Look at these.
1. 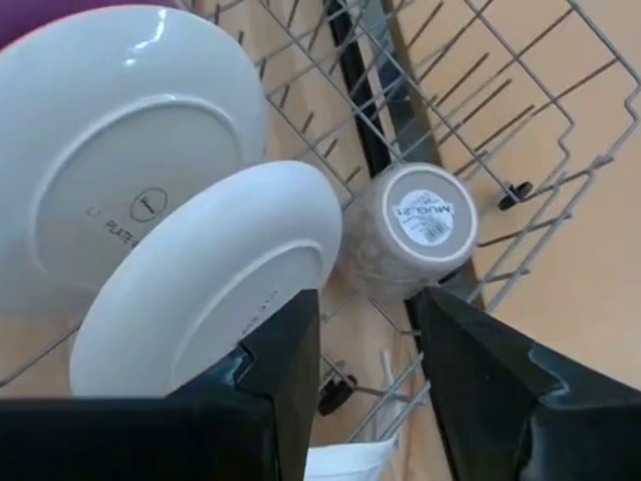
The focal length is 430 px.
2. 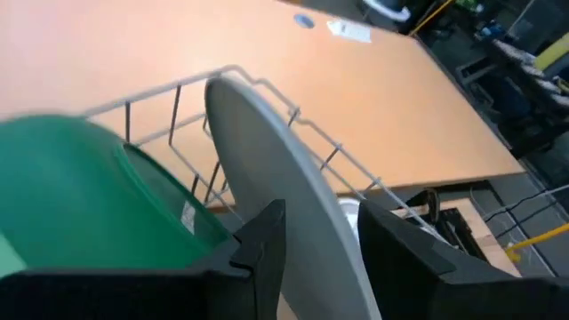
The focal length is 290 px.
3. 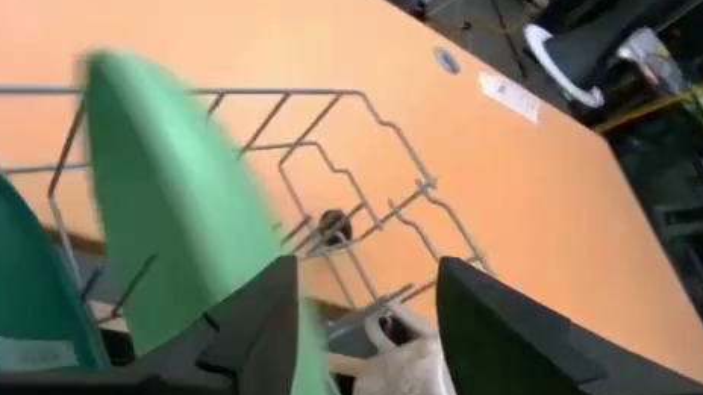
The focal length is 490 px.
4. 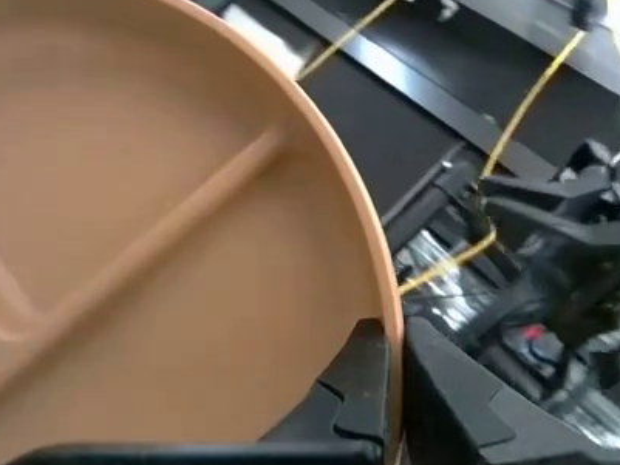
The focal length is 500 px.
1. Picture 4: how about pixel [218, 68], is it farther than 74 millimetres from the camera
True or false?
true
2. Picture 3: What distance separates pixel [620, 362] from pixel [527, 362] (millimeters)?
~11 millimetres
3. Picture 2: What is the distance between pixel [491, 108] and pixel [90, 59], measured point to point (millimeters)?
~2829 millimetres
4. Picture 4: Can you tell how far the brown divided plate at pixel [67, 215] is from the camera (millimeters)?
~127 millimetres
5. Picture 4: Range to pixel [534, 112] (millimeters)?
~3419 millimetres
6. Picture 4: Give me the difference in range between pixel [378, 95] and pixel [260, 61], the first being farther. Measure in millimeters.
~3794 millimetres
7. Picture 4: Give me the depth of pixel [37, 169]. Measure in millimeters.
~129 millimetres
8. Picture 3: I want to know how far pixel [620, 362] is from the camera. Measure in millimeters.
~65 millimetres
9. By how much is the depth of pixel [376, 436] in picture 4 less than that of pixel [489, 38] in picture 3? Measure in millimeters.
3477 millimetres
